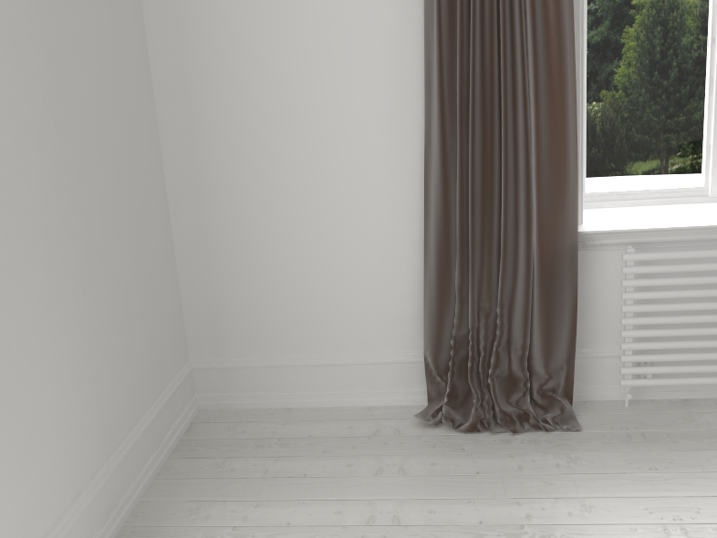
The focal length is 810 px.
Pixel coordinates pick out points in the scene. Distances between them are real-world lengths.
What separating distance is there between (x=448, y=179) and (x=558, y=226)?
414 mm

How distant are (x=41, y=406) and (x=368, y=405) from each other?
4.68 ft

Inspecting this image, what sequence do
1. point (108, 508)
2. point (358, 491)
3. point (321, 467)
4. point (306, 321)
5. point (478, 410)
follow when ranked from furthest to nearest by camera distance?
point (306, 321), point (478, 410), point (321, 467), point (358, 491), point (108, 508)

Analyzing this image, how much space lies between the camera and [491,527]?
2311 millimetres

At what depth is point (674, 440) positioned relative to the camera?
2.74m

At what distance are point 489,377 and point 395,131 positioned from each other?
3.13 feet

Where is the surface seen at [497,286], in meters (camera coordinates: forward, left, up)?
(2.93, -0.50, -0.06)

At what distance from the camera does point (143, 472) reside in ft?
8.69

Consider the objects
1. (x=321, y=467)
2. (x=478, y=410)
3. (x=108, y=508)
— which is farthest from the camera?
(x=478, y=410)

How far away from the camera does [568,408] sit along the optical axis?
2905 mm

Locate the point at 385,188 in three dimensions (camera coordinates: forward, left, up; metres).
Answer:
(2.97, -0.10, 0.30)

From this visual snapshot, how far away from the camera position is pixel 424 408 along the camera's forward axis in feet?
10.2

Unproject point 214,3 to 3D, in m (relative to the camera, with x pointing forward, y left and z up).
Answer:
(2.86, 0.51, 0.94)

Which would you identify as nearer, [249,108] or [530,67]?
[530,67]

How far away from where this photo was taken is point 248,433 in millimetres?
3010

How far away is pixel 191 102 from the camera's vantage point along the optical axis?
2.96 metres

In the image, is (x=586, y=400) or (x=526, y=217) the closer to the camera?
(x=526, y=217)

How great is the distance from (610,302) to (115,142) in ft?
6.03

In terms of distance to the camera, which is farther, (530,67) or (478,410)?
(478,410)

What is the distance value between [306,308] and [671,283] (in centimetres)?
133

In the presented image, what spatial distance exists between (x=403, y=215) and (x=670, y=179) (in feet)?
3.62

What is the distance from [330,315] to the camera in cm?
312

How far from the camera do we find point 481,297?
9.64ft
